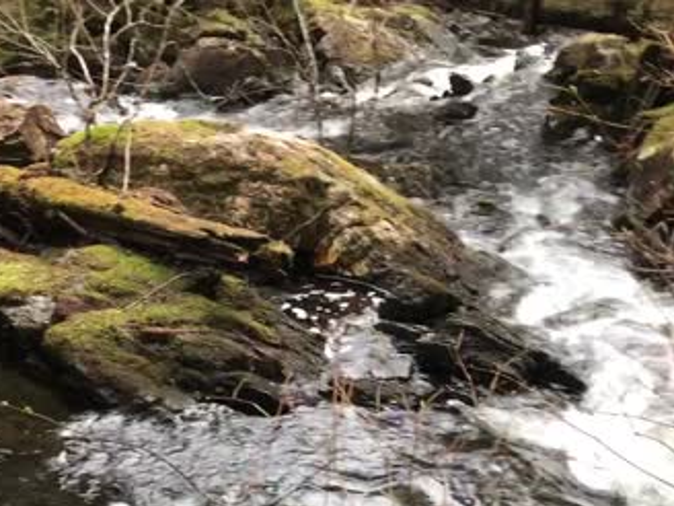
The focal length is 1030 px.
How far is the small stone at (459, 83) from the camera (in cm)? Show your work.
Opposite edges: (444, 94), (474, 85)
Real size ≈ 36.0 cm
Size in pixels = √((474 - 444)² + (94 - 85)²) = 31 px
Depth = focal length × real size / size in pixels = 1030 × 36.0 / 31 = 1196.1 cm
